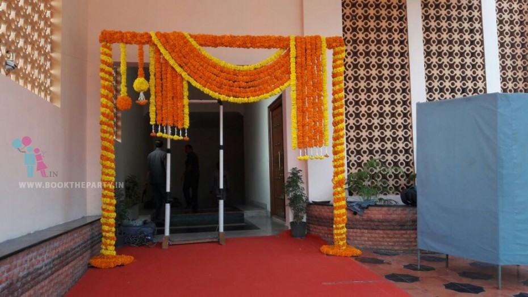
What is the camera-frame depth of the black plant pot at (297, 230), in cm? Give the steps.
Edges: (290, 229), (306, 229)
Physical size across the view: about 24.9 cm
Size in pixels = 306 - 290 = 16 px
Focal length: about 390 px
Depth = focal length * physical size / size in pixels = 390 * 24.9 / 16 = 606.9 cm
